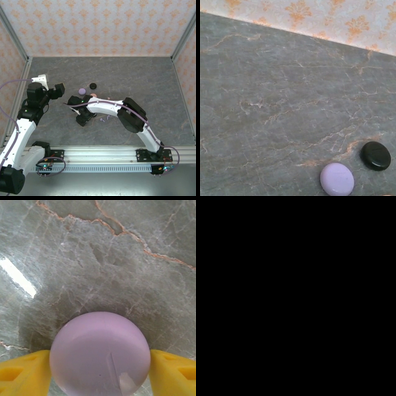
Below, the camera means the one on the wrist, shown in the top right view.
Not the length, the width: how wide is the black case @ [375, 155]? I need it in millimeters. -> roughly 48 millimeters
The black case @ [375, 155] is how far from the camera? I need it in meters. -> roughly 0.381 meters
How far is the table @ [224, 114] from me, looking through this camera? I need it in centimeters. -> roughly 37.0 centimeters
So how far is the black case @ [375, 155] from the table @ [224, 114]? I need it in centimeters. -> roughly 24.4 centimeters
